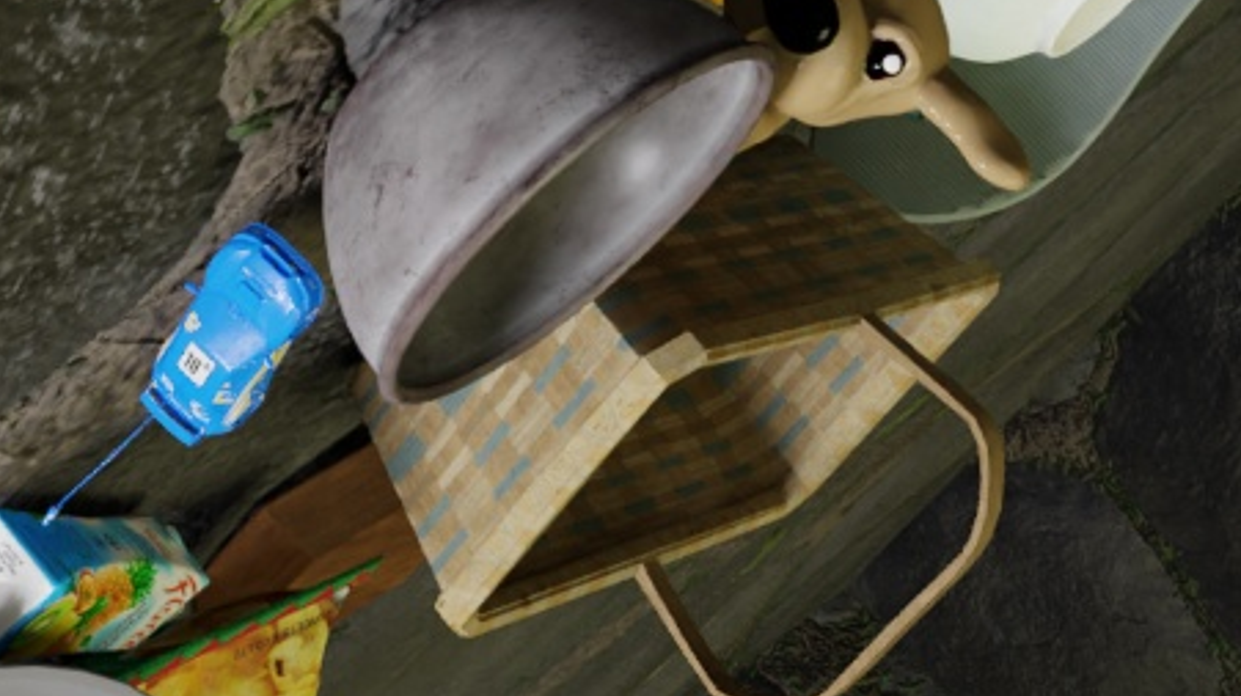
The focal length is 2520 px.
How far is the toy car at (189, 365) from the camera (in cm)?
71.7
